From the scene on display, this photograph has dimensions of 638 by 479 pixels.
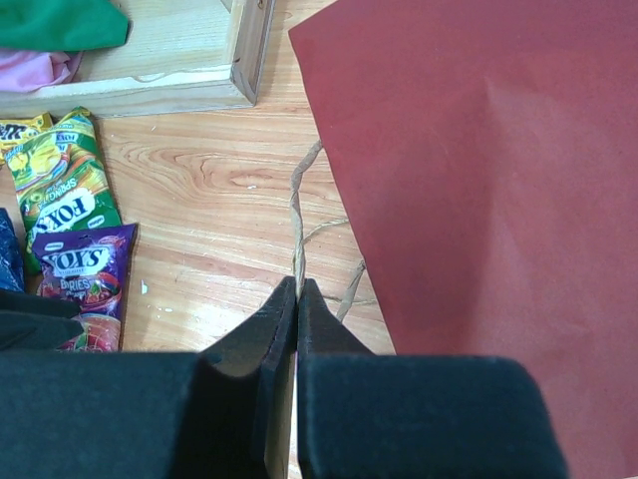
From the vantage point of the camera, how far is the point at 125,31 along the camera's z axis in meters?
0.503

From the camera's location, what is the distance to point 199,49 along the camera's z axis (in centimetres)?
45.9

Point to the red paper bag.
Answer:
(479, 180)

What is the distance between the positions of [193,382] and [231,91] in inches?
15.79

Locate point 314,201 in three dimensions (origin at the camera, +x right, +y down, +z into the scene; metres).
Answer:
(-0.002, -0.034, 0.369)

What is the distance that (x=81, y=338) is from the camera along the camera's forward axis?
0.397 m

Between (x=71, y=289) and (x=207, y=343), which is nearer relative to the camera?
(x=207, y=343)

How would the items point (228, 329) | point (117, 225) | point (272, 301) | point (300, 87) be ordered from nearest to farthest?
1. point (272, 301)
2. point (228, 329)
3. point (300, 87)
4. point (117, 225)

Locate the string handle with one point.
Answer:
[296,215]

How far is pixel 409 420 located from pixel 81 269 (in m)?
0.470

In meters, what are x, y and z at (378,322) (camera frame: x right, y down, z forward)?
(0.052, 0.072, 0.324)

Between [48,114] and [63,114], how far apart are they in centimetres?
2.0

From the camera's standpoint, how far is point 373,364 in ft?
0.107

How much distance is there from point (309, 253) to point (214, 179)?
0.458 feet

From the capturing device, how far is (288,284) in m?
0.132

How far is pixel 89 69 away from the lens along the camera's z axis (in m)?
0.519

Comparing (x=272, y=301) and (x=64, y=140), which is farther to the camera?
(x=64, y=140)

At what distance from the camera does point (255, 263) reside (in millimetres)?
375

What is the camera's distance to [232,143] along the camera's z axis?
416 millimetres
